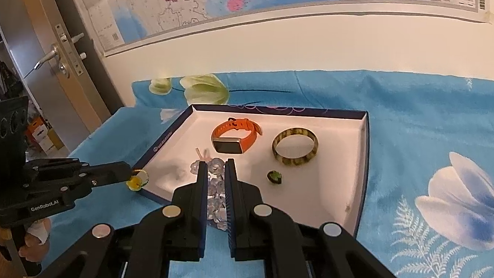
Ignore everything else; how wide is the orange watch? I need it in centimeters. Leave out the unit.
6.9
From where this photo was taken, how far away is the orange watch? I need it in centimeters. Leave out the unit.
30.8
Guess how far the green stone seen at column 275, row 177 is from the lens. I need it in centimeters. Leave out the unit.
24.5
